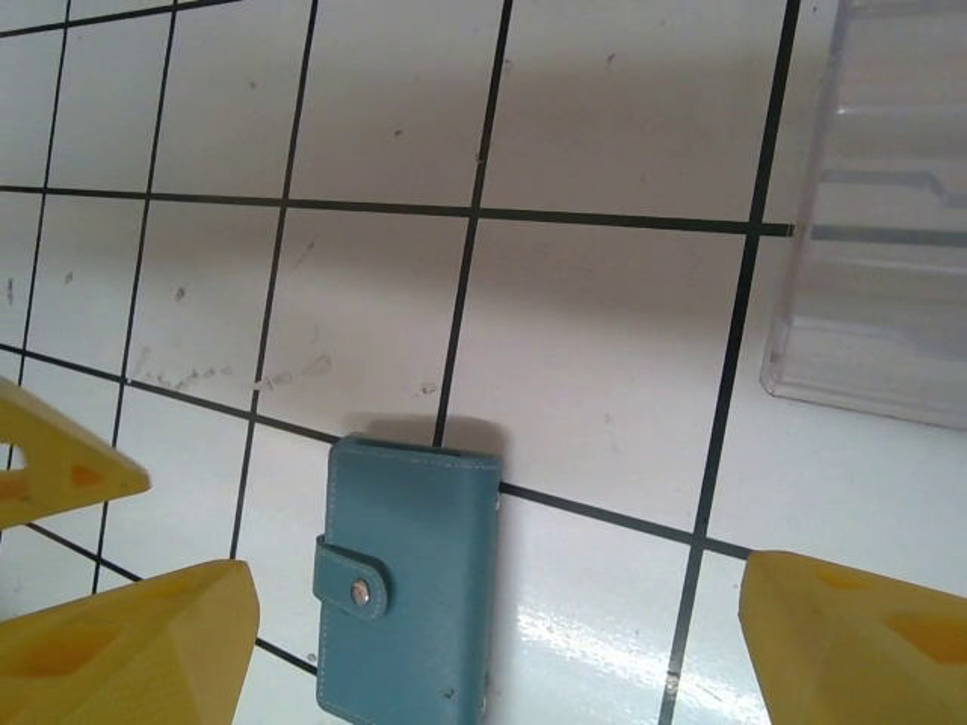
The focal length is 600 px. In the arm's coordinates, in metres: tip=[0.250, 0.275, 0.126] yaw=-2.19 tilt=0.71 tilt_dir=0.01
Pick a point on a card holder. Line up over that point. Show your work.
Card holder: pixel (416, 603)
Going straight down, the gripper lands at: (652, 499)
Offset right in the image ≈ -0.080 m
Offset up in the image ≈ -0.038 m
Image right, in the arm's axes = (cos(yaw), sin(yaw)) = (cos(-2.19), sin(-2.19)) = (-0.580, -0.814)
Image up, in the arm's axes = (-sin(yaw), cos(yaw)) = (0.814, -0.580)
Move = offset right * image right + offset up * image up = -0.080 * (-0.580, -0.814) + (-0.038) * (0.814, -0.580) = (0.015, 0.087) m
Goal = tip + move = (0.250, 0.275) + (0.015, 0.087) = (0.265, 0.362) m
Distance to move = sqrt(0.015^2 + 0.087^2) = 0.088 m
Already lined up (within 0.02 m)? 0.088 >= 0.02, so no
